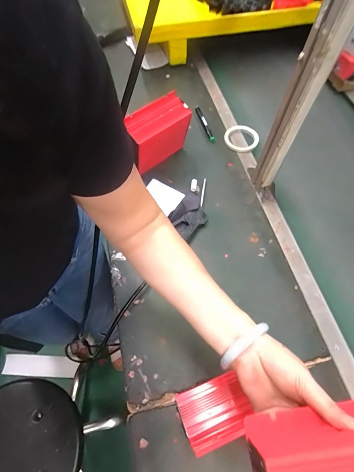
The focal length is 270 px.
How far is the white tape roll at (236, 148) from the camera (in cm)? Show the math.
Edge pixels: (223, 138), (259, 138)
Actual span across the view ≈ 10.6 cm
Span in the image = 259 - 223 = 36 px
Distance = focal length * actual span / span in the image = 270 * 10.6 / 36 = 79.5 cm
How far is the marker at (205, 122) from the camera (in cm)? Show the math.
Edge pixels: (196, 106), (213, 143)
Actual span across the view ≈ 12.4 cm
Span in the image = sqrt((213 - 196)^2 + (143 - 106)^2) = 41 px
Distance = focal length * actual span / span in the image = 270 * 12.4 / 41 = 81.7 cm
